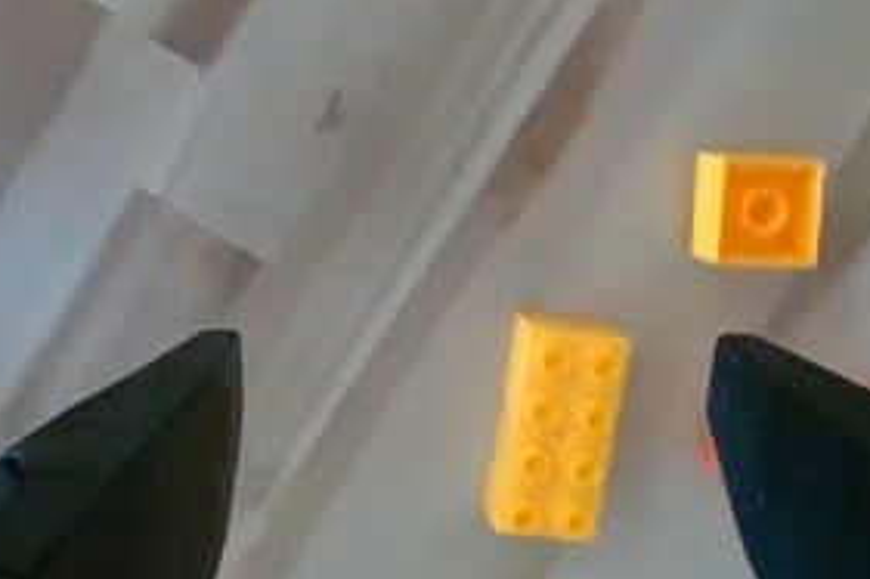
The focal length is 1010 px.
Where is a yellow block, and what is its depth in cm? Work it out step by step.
Location: (571, 354)
Opposite edges: (539, 536), (575, 319)
Span in the image = √((575 - 539)² + (536 - 319)²) = 220 px
Real span ≈ 6.6 cm
Depth = focal length × real span / span in the image = 1010 × 6.6 / 220 = 30.3 cm
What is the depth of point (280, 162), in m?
0.30
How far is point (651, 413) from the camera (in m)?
0.32
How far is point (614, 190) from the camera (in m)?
0.31
